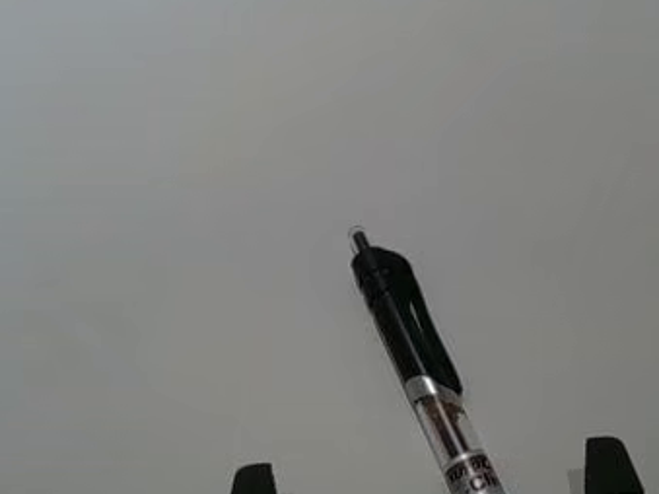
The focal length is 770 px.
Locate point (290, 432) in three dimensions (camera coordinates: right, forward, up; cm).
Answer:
(-1.0, 21.0, -5.0)

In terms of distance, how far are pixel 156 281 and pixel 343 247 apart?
57mm

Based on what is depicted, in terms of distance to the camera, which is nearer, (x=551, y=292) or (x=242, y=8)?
(x=551, y=292)

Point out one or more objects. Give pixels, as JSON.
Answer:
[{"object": "black pen", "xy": [432, 411]}]

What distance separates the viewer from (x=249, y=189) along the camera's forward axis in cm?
24.8

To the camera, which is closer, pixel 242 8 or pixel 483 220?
pixel 483 220

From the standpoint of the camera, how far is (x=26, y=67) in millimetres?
290

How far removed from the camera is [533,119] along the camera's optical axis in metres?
0.246

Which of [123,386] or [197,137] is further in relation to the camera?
[197,137]

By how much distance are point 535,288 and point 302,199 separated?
3.05 inches

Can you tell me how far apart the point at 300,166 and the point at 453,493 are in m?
0.112

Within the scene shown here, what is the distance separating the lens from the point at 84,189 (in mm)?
257

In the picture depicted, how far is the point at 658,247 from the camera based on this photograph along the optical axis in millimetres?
214

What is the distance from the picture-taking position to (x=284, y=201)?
0.243 m

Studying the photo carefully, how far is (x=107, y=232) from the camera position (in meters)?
0.247

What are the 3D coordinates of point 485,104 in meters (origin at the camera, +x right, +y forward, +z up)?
(0.052, 0.253, 0.048)

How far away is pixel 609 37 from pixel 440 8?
0.205 feet

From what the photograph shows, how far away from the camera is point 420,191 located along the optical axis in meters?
0.237
